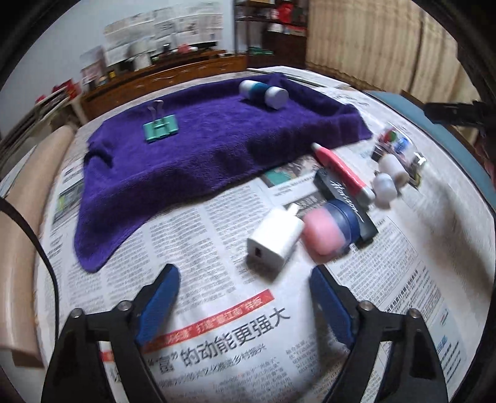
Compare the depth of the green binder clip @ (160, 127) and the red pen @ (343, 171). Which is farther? I think the green binder clip.
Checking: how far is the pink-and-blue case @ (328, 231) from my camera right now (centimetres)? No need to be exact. The camera is 12 cm from the pink-and-blue case @ (328, 231).
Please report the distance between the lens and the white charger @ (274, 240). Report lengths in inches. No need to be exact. The white charger @ (274, 240) sits about 4 in away.
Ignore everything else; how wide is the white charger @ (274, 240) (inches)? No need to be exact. About 1 in across.
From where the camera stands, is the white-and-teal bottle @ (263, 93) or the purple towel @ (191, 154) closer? It looks like the purple towel is nearer.
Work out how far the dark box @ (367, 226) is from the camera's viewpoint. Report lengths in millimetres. Close to 128 mm.
